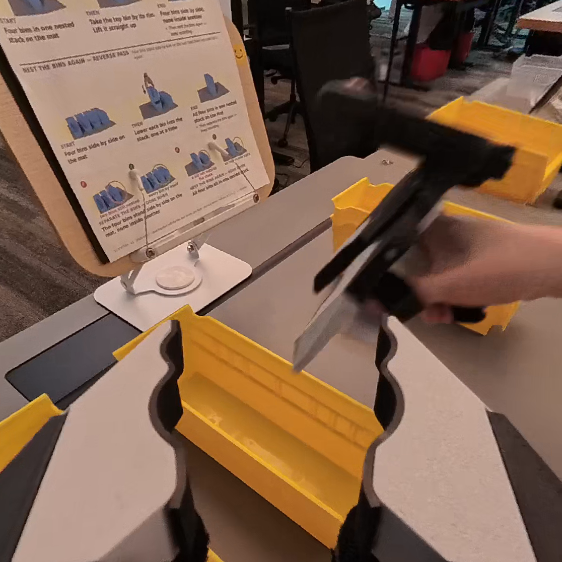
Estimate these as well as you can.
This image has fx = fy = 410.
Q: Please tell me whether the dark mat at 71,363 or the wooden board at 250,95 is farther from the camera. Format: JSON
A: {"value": "wooden board"}
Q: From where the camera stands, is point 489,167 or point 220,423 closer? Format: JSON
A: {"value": "point 489,167"}
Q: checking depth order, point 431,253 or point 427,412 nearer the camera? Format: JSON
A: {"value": "point 427,412"}
